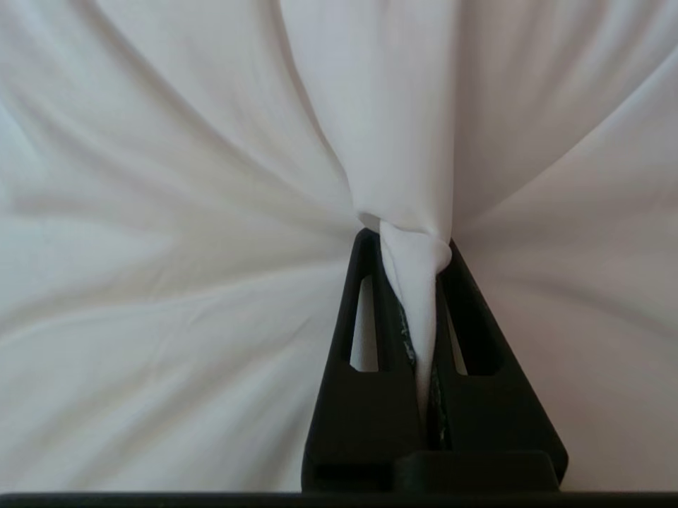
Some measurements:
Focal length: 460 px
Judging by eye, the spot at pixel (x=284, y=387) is 183mm from the camera.
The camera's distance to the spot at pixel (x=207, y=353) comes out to 193mm.
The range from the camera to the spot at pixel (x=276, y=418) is 181mm.
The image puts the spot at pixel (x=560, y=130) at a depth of 172mm.
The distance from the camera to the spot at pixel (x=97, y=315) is 208mm.
